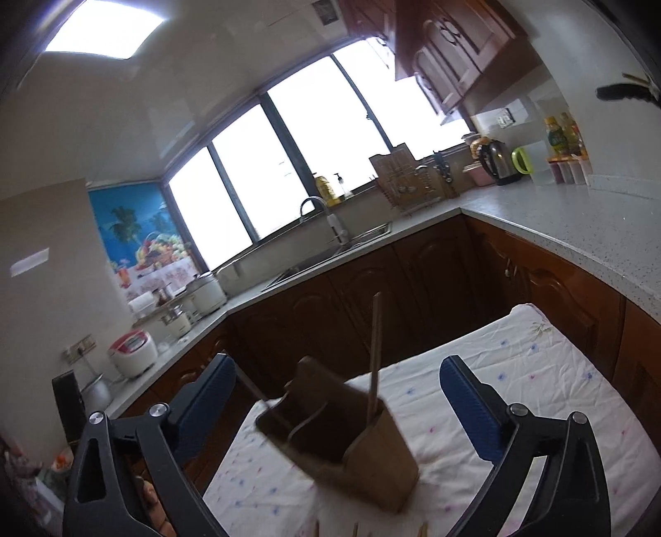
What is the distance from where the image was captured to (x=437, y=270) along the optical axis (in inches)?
44.71

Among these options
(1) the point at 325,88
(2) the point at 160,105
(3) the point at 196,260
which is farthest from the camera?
(3) the point at 196,260

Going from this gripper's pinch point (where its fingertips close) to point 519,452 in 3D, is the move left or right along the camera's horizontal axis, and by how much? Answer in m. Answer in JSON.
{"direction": "right", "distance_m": 0.049}

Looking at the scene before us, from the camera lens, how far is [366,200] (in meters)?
1.632

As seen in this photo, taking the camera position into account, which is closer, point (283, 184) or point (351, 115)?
point (351, 115)

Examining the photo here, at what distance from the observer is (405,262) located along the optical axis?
1159 millimetres

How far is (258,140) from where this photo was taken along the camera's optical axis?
1.813 metres

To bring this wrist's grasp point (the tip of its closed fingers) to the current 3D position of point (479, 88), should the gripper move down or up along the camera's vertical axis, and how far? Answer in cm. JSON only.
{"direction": "up", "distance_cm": 88.6}

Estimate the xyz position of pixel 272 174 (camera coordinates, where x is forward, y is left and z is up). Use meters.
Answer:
(1.900, 0.515, 0.881)

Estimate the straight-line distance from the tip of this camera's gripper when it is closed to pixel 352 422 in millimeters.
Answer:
153

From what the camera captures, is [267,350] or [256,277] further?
[256,277]

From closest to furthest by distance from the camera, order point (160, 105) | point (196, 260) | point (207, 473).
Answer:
1. point (207, 473)
2. point (160, 105)
3. point (196, 260)

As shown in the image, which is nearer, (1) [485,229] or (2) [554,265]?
(2) [554,265]

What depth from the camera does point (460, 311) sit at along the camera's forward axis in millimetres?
1181

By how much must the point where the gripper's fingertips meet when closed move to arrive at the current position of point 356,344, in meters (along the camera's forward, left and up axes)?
(1.255, -0.118, -0.304)

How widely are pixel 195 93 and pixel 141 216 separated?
117.4 cm

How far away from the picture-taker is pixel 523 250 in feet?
1.668

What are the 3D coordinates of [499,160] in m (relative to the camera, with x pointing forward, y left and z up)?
(0.962, -0.814, 0.611)

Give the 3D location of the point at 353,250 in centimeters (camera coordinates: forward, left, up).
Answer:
(120.7, -8.5, 15.3)

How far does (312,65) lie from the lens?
1490 mm

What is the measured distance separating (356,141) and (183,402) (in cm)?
194.8

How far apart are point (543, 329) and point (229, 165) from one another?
235.2 cm

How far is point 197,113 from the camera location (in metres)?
1.505

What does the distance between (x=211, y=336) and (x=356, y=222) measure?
117.6 centimetres

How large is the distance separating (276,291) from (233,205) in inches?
44.93

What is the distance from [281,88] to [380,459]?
2313 millimetres

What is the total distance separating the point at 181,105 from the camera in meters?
1.274
